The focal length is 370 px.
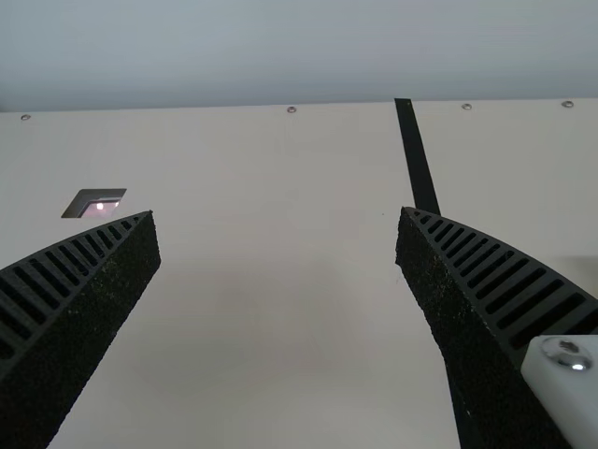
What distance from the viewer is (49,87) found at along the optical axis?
62.3 centimetres

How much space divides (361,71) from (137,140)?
357mm

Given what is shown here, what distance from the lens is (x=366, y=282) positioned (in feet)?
1.114

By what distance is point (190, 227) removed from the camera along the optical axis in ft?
1.316

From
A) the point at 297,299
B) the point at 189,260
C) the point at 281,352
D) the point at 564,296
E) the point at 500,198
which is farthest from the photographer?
the point at 500,198

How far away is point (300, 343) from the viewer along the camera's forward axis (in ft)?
0.996

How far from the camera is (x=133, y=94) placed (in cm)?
62.6

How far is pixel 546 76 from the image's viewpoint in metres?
0.569

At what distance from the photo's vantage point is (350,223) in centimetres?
39.1

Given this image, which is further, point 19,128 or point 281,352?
point 19,128

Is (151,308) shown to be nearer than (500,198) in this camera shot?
Yes

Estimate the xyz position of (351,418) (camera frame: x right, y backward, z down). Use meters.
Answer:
(0.037, -0.262, 0.140)

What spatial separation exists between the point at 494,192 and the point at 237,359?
12.86 inches

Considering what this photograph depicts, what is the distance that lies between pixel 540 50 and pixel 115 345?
67.6cm

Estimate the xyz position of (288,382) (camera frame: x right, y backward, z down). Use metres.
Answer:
(-0.009, -0.283, 0.122)

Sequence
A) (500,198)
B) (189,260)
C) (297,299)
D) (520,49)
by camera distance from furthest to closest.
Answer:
(520,49), (500,198), (189,260), (297,299)

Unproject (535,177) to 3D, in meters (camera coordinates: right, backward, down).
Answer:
(0.275, -0.423, -0.055)

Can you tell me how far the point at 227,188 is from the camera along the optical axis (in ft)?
1.449

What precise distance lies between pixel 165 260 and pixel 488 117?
46.3 cm

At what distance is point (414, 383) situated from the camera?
0.276m

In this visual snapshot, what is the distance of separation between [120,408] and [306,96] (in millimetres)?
510

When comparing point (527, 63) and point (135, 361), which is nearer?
point (135, 361)

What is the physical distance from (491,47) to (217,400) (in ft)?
1.950
